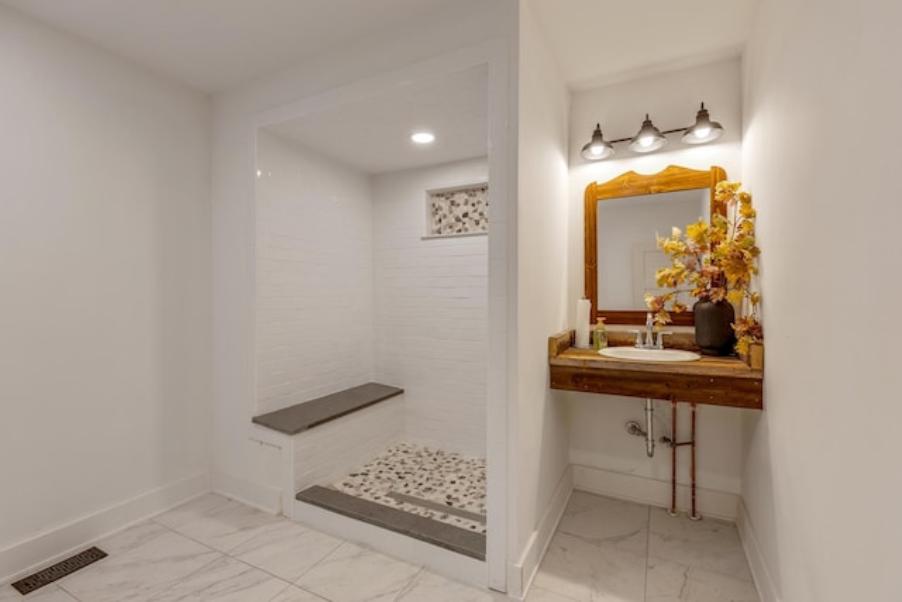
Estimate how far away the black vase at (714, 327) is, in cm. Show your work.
Endpoints: (714, 301), (714, 355)
Real span: about 27.8 cm
Span in pixels = 355 - 301 = 54 px
Focal length: about 400 px
Depth = focal length * real span / span in pixels = 400 * 27.8 / 54 = 205.9 cm
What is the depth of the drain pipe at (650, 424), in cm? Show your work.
Endpoints: (649, 398), (650, 457)
Real span: about 33.9 cm
Span in pixels = sqrt((650 - 649)^2 + (457 - 398)^2) = 59 px
Depth = focal length * real span / span in pixels = 400 * 33.9 / 59 = 229.8 cm
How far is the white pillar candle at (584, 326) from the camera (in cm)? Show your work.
Endpoints: (584, 298), (582, 348)
Real span: about 30.7 cm
Span in pixels = sqrt((584 - 582)^2 + (348 - 298)^2) = 50 px
Depth = focal length * real span / span in pixels = 400 * 30.7 / 50 = 245.6 cm
